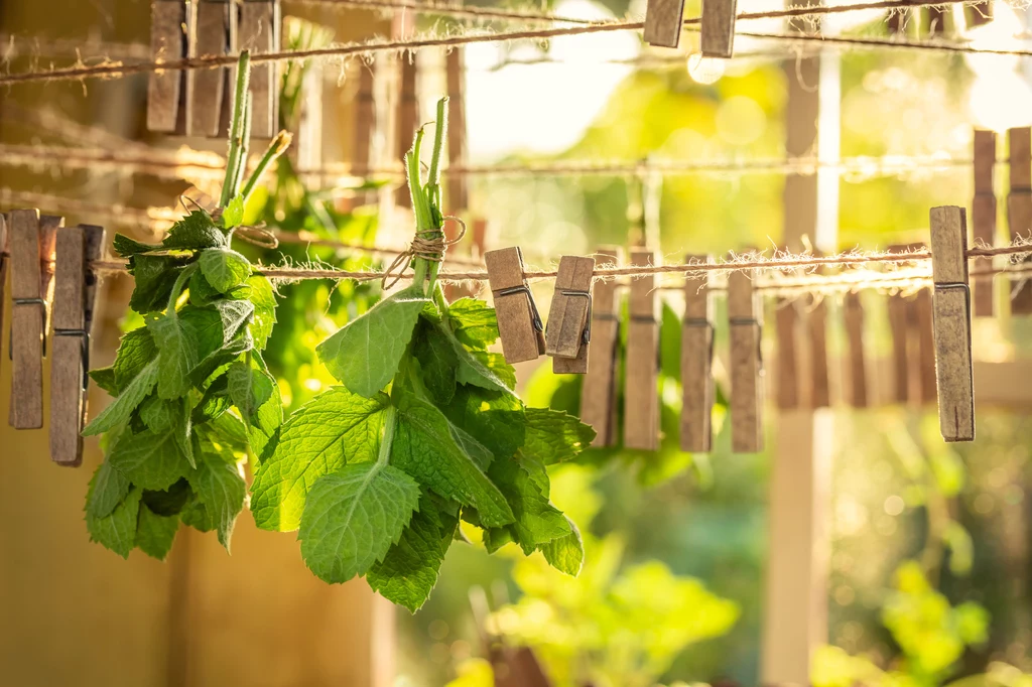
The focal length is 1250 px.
camera depth of the plant stem @ (238, 129):
0.404 m
camera depth of the green leaf cluster @ (184, 392):
0.360 m
camera depth of the hanging herb bundle @ (417, 437):
0.355 m
camera depth of the knot of twine @ (422, 250):
0.373 m
